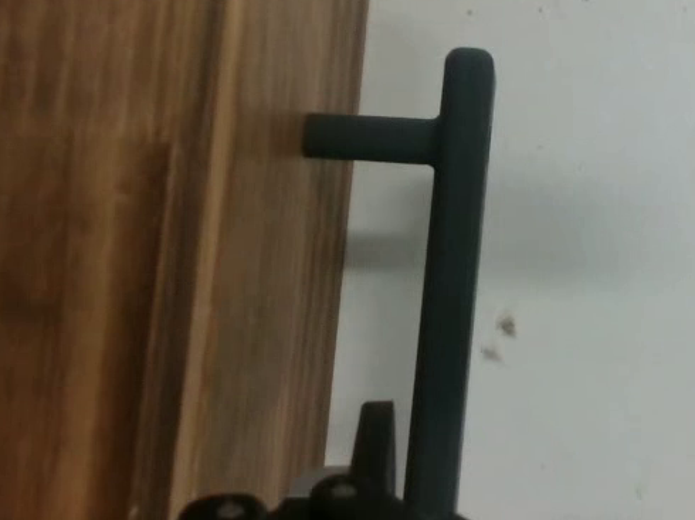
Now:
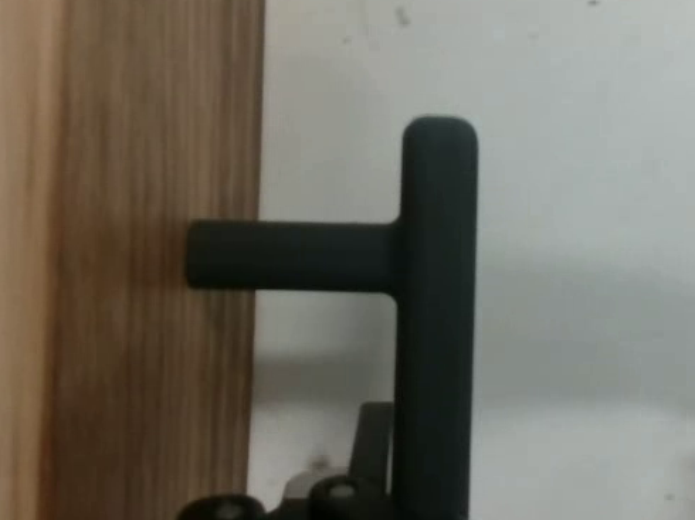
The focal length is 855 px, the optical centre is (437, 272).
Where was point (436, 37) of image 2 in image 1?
[611, 8]
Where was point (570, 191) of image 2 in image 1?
out of view
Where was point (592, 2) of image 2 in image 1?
out of view
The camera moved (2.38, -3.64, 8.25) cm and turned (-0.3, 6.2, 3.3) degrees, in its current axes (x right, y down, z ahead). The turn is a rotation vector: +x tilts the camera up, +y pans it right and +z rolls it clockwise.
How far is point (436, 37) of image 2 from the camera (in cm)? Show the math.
Same point in image 1: (611, 8)
Lens distortion: small
Without the rotation = (611, 8) rotated by (0.3, -6.2, -3.3) degrees = (501, 0)
Parallax in x = 501 - 436 = 65 px
Pixels from centre = 501 - 437 = 64 px
Depth = (focal length * move right - pixels from centre * move ahead) / parallax = (855 * 2.38 - 64 * 8.25) / 65 = (2034.9 - 528) / 65 = 1506.9 / 65 = 23.2 cm
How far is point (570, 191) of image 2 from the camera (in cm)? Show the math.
Same point in image 1: out of view, so can't triangulate
Estimated depth ~ 23.5 cm
